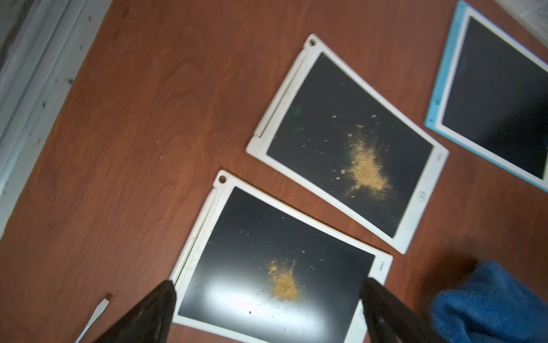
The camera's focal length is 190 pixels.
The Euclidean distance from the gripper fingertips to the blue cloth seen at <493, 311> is 32.2 cm.
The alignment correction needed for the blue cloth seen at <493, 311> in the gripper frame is 27.3 cm to the right and 15.3 cm down.
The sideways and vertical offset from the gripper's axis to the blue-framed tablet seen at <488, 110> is 34.6 cm to the right and 3.9 cm up.
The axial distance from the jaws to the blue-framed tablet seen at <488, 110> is 25.3 cm.
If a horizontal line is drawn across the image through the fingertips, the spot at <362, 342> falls below it.
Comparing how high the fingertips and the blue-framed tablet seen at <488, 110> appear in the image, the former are lower.
